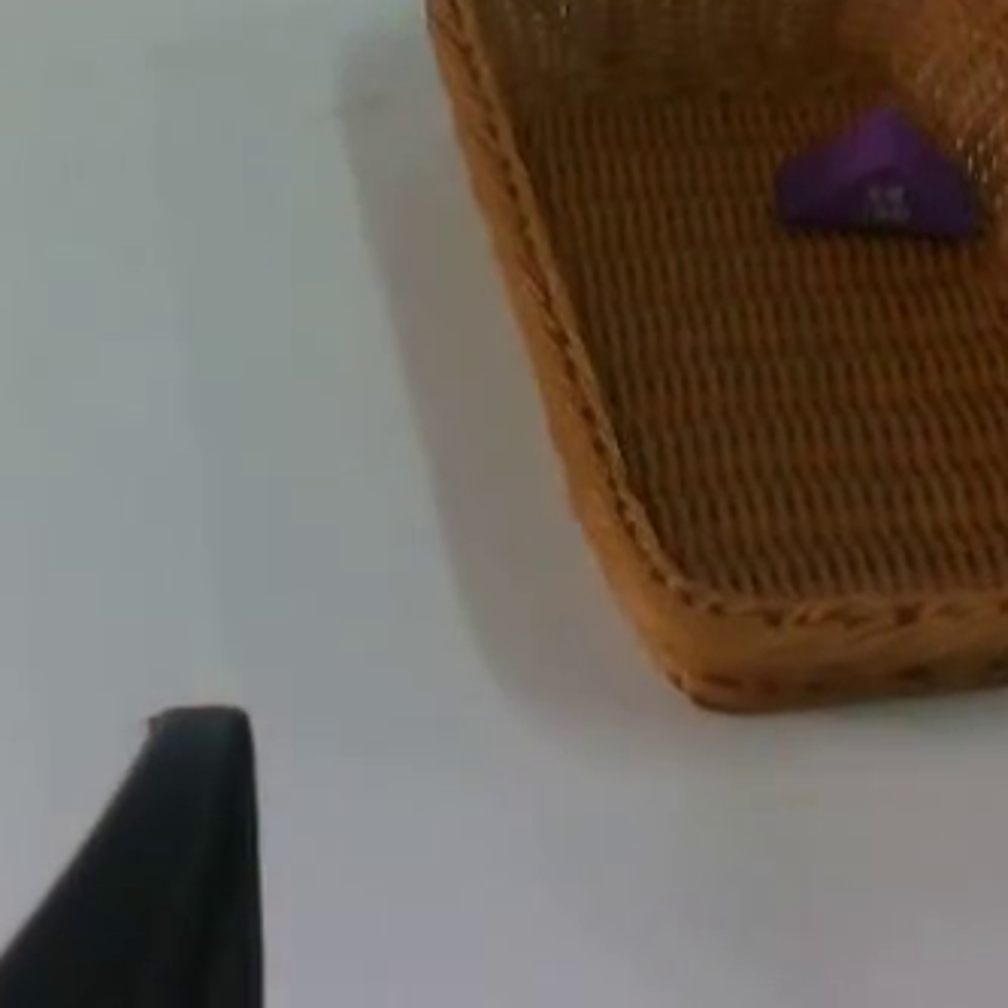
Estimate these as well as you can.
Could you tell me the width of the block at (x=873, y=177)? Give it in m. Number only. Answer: 0.040
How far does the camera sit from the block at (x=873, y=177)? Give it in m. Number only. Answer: 0.588
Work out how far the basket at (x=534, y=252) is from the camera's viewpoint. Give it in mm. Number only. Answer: 518
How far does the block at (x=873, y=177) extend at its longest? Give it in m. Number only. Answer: 0.058
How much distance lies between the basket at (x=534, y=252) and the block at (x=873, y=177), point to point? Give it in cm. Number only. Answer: 13.7
